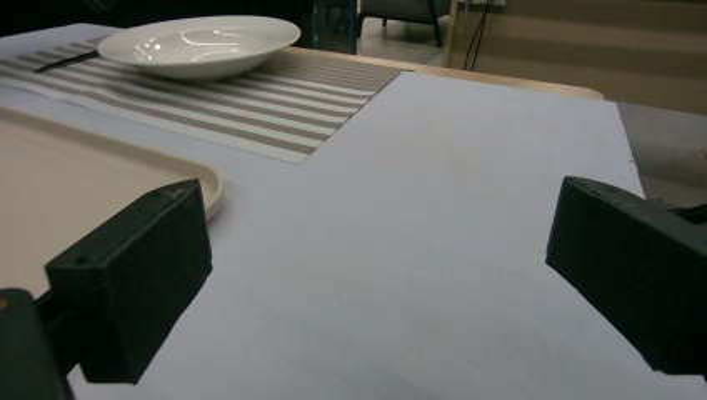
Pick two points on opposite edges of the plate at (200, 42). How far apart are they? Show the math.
Real size ≈ 19.1 cm
Edges: (101, 54), (294, 42)
Size in the image = √((294 − 101)² + (54 − 42)²) = 193 px
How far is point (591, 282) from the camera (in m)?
0.08
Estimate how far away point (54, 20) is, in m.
0.72
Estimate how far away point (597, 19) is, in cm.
118.0
